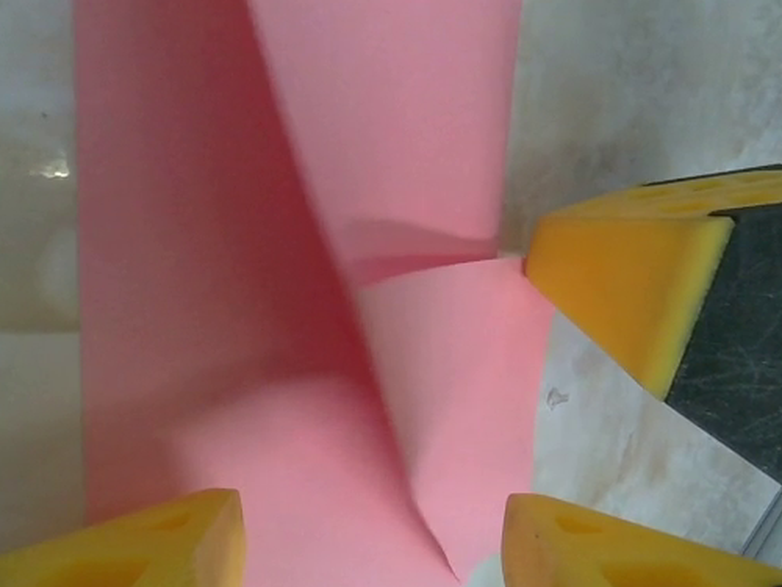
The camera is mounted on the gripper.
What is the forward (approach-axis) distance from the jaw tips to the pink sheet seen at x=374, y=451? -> Looking down the gripper's axis, the fingertips are behind the pink sheet seen at x=374, y=451 by 0.033 metres.
